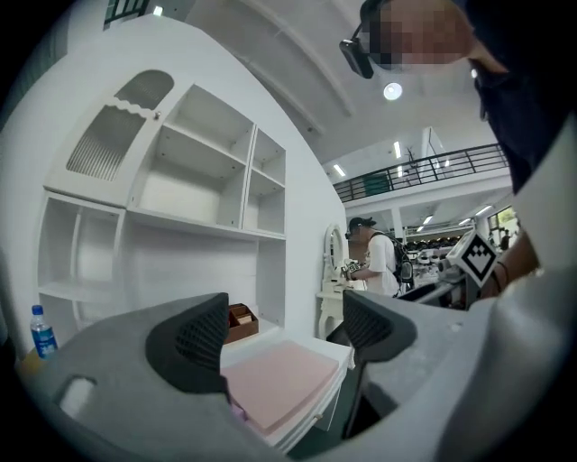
Relative to the camera, the point at 239,269 sits at a depth of 0.78 metres.
Relative to the camera, the point at 335,218 sits at a depth of 2.08 metres.
Relative to the camera, the point at 216,308 sits at a depth of 0.07 metres.
Relative to the camera, the point at 311,205 sits at a depth of 1.54 metres.
Relative to the camera, the point at 402,166 sits at a depth of 3.42 metres.
Relative to the camera, the point at 409,184 sits at a depth of 3.26 metres.
